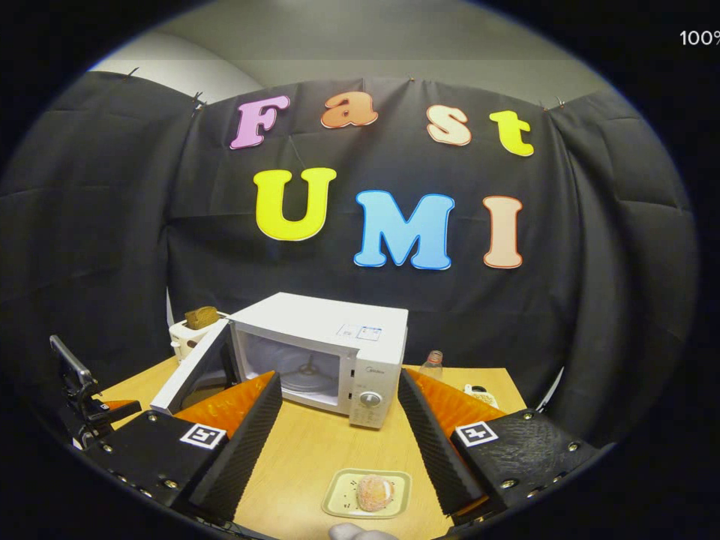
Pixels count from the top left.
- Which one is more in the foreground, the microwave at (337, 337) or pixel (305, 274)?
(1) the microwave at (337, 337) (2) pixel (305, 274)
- 1
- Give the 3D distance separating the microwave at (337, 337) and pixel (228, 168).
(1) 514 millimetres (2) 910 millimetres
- 2
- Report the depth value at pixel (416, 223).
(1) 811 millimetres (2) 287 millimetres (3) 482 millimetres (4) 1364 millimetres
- 1
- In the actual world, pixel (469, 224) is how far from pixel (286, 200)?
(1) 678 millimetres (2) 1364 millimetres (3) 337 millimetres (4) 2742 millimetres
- 1
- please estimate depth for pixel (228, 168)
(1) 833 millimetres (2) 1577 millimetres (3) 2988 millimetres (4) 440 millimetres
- 1
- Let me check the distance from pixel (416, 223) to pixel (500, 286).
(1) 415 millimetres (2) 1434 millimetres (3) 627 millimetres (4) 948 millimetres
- 1
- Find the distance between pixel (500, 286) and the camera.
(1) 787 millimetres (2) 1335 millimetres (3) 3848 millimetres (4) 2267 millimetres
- 1
